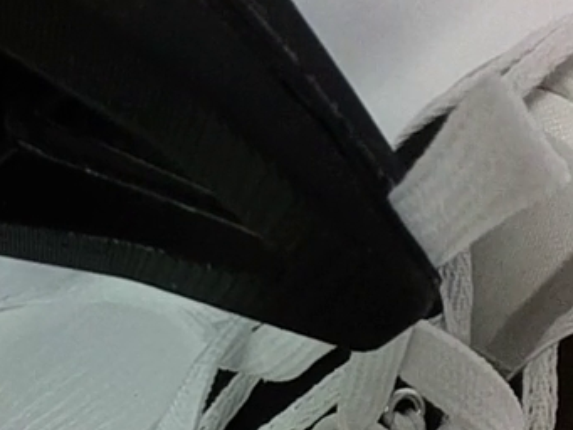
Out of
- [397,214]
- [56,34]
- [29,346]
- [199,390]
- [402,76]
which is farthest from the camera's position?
[402,76]

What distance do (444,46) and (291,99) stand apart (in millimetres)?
177

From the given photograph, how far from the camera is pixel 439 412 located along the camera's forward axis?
0.310 feet

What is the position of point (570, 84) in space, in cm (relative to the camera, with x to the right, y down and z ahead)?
(7.9, -3.5, 14.4)

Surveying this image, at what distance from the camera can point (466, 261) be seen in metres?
0.099

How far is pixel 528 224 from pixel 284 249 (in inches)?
4.12

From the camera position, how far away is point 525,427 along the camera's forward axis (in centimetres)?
8.6

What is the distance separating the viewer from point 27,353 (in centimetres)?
15.9

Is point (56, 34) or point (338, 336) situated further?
point (338, 336)

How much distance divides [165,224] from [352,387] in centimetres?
4.3

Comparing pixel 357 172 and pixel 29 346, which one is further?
pixel 29 346

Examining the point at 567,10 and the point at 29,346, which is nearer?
the point at 29,346

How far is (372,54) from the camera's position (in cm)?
20.7

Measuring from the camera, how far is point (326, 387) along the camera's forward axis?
0.102 metres

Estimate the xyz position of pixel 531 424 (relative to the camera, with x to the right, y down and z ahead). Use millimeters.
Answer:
(41, 33, 86)

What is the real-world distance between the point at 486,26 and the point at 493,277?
0.398 ft

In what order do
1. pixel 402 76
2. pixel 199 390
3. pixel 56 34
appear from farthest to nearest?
1. pixel 402 76
2. pixel 199 390
3. pixel 56 34

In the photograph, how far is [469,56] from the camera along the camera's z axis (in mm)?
207

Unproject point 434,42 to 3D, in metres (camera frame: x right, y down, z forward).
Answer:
(0.057, -0.065, 0.210)

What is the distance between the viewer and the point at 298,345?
108mm

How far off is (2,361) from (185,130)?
0.143 metres

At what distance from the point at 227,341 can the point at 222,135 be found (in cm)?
7.3

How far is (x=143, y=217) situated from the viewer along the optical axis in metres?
0.068
